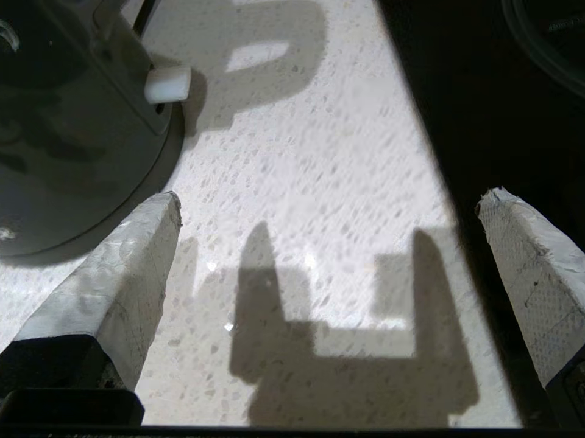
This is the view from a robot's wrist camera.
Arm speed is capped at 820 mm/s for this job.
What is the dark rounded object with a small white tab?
Probably an electric kettle

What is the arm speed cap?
820 mm/s

Need depth of the kettle located at x=21, y=121 from the camera. Give it in cm. Format: JSON
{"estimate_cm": 13}

Camera-to-point at x=237, y=393 range in cm? Format: JSON
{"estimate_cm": 15}

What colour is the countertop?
The countertop is off-white with darker speckles.

Which one is more in the foreground, the point at x=78, y=300 or the point at x=519, y=53? Format: JSON
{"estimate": "point at x=78, y=300"}

Which sits further from the lens, the point at x=506, y=349 or the point at x=148, y=277? Format: JSON
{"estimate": "point at x=506, y=349"}

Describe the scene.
Two gripper fingers wrapped in worn, pale tape reach over a speckled countertop. A dark, rounded appliance that looks like a kettle stands at the upper left, and a black surface runs along the right. Shadows of the gripper and of a handle fall across the counter.

